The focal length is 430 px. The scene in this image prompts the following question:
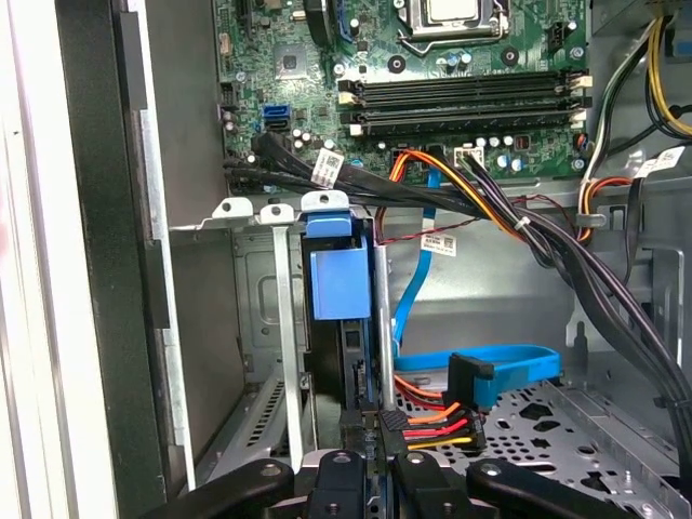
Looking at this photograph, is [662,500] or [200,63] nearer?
[662,500]

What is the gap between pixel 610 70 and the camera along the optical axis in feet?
0.96

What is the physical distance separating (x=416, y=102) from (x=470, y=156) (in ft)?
0.18

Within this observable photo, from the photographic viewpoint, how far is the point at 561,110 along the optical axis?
27.4 cm

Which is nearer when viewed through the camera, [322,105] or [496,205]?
[496,205]

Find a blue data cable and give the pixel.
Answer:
[509, 369]

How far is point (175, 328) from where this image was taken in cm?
15.7

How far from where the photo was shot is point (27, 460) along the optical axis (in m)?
0.35

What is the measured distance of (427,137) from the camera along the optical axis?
0.29 metres

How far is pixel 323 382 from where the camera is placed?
0.564 ft

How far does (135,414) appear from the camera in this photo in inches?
6.01

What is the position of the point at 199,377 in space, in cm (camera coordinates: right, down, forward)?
(-7.7, 5.9, 22.6)

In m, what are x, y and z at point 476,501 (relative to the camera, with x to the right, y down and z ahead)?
(0.031, 0.056, 0.100)

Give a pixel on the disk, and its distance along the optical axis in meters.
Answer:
(347,362), 0.171 meters

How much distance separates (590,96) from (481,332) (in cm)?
18.3

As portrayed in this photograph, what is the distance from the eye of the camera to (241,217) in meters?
0.16

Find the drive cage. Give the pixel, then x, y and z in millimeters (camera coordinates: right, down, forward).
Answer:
[254, 314], at (-67, 36, 323)

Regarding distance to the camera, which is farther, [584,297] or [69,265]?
[69,265]

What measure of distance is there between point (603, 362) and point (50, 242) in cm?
41.7

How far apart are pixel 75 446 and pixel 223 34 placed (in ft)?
1.11
